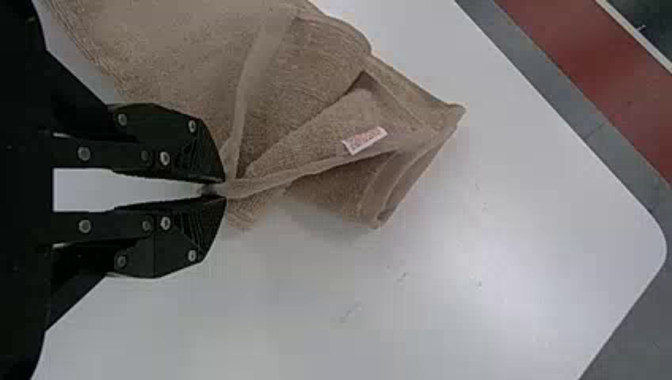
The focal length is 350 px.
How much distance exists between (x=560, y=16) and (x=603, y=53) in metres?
0.332

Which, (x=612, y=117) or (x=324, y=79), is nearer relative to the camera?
(x=324, y=79)

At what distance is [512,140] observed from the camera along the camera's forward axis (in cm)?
34.1

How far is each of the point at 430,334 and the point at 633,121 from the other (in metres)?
2.222

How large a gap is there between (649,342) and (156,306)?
67.74 inches

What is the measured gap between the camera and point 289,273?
0.236 m

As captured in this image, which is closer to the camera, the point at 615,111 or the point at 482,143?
the point at 482,143

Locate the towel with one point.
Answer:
[316, 117]

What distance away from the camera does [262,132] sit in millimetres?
242

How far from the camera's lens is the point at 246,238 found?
0.239m

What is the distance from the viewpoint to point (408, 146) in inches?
9.52

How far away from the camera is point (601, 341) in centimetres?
27.3

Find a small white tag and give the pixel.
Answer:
(365, 140)

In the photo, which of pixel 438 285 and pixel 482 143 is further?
pixel 482 143

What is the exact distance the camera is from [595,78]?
189.2 centimetres

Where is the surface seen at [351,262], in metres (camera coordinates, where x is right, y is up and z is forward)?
(0.007, -0.053, 0.250)

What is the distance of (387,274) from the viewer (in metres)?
0.253

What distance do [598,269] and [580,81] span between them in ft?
6.496

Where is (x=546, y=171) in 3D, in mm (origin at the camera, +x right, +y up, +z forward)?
(201, 17, 335)
